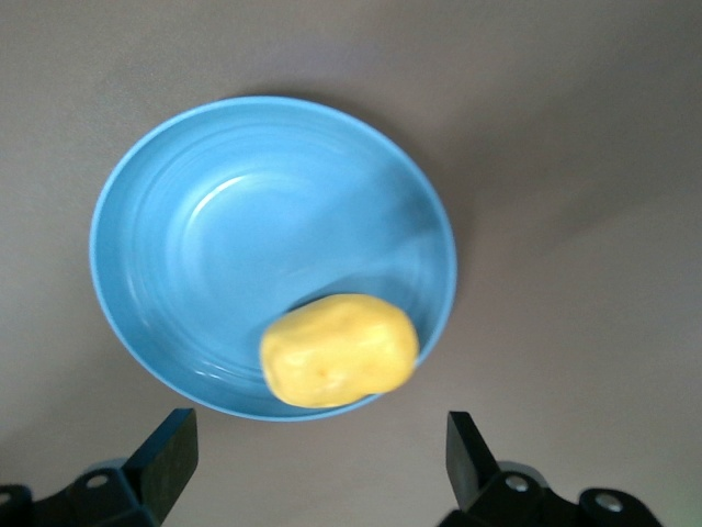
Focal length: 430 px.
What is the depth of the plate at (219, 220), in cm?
22.8
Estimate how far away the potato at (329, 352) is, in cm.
24.1
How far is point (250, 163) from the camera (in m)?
0.227
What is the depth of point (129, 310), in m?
0.247
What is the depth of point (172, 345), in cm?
26.4
